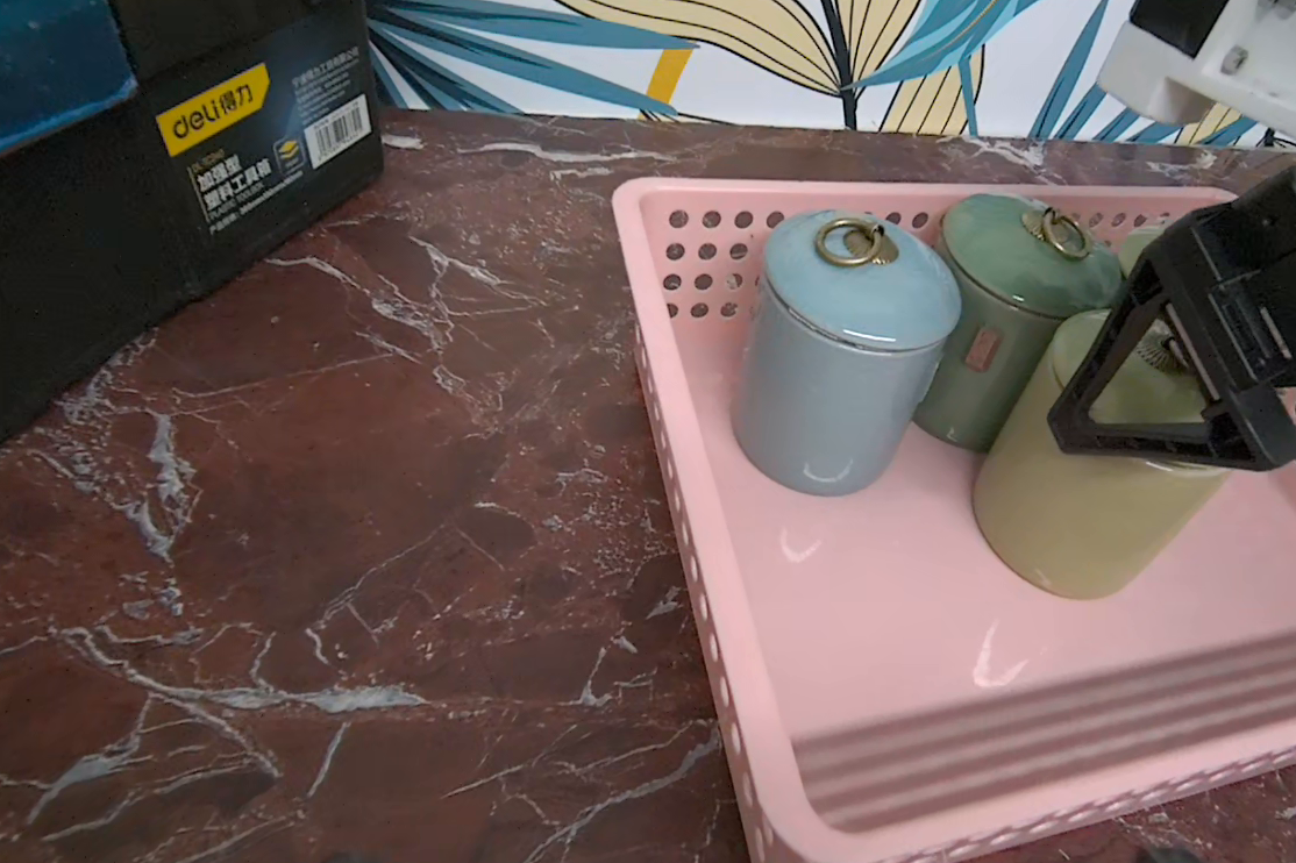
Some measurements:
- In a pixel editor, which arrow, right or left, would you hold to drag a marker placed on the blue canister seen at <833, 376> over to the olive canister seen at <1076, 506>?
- right
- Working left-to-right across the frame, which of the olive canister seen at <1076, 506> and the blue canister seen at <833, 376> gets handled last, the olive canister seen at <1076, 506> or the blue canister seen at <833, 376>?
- the olive canister
